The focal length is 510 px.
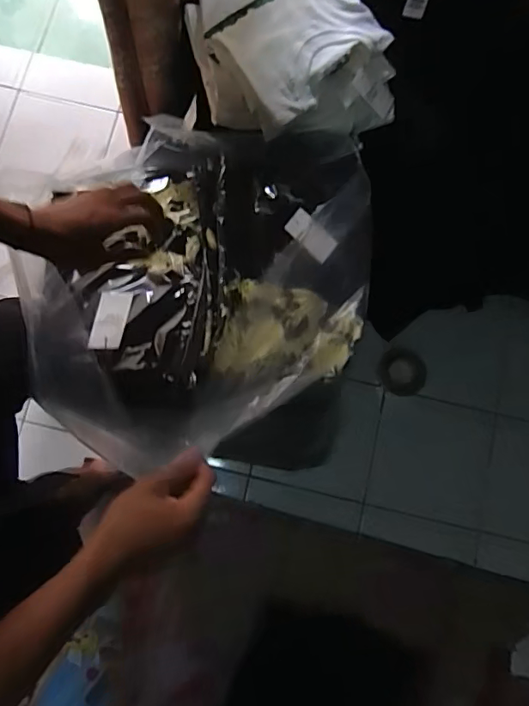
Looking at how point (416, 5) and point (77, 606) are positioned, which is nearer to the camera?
point (77, 606)

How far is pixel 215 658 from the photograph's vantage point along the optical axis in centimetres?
135.5

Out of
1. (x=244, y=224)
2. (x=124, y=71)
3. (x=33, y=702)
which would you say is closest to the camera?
(x=244, y=224)

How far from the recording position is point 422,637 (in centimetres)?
136.3

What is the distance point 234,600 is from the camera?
4.612 feet

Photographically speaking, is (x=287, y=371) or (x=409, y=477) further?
(x=409, y=477)

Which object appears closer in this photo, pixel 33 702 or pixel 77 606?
pixel 77 606

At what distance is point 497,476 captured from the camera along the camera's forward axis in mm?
1343

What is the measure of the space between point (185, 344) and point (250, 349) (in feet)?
0.30

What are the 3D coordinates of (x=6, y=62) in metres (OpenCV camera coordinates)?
(-0.784, -0.882, 1.441)

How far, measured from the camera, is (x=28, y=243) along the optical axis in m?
0.51

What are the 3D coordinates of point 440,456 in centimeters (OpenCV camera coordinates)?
(45.2, 26.3, 135.6)

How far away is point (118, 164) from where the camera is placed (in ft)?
2.41

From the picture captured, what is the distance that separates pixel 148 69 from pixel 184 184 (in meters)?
0.41

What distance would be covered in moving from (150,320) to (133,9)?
563 millimetres

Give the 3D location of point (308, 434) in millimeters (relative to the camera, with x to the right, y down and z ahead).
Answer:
(81, 149, 971)

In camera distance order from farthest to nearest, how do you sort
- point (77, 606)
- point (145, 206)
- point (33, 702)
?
point (33, 702), point (145, 206), point (77, 606)

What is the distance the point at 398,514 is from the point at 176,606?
622 mm

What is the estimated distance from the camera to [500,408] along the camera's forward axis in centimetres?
138.3

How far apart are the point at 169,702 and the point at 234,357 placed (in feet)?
3.54

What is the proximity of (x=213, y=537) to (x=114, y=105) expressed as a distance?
129.1 cm

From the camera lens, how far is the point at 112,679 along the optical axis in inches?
51.06

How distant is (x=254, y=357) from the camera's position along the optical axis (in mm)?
684
